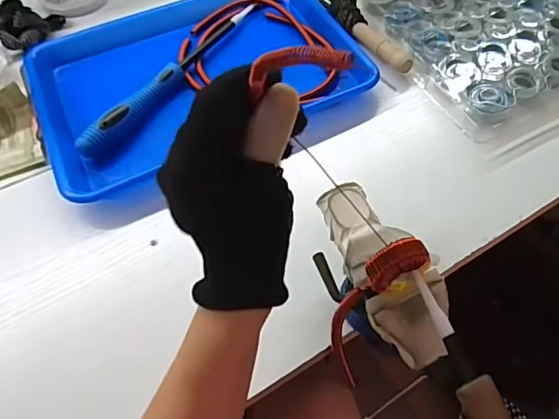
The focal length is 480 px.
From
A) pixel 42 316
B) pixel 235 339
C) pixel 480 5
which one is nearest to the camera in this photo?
pixel 235 339

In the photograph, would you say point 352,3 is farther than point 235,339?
Yes

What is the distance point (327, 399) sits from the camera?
49.3 centimetres

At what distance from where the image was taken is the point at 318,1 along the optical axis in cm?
60.6

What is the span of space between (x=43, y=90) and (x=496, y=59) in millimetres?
500

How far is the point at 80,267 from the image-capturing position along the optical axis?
0.48 meters

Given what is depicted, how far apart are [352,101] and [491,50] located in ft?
0.58

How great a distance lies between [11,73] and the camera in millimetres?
624

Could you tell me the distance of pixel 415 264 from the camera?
28.8 cm

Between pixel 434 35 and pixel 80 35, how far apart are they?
42.4cm

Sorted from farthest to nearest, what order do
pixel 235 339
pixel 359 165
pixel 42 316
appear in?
1. pixel 359 165
2. pixel 42 316
3. pixel 235 339

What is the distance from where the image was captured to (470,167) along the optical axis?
1.613ft

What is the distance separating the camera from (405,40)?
0.56m

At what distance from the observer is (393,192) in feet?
1.69

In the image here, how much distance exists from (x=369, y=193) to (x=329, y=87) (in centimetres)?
13.4

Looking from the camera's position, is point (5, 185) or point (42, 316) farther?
point (5, 185)

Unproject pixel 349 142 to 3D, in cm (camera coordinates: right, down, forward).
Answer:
(7.9, -7.3, 51.2)

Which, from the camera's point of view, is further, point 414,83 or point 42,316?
point 414,83

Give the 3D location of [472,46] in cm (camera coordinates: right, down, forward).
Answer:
(22.8, -19.3, 52.6)

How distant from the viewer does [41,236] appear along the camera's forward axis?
0.51 m

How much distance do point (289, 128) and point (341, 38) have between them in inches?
12.96

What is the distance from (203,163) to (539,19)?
495 mm

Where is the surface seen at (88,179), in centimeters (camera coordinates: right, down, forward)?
(-17.6, -3.2, 51.9)
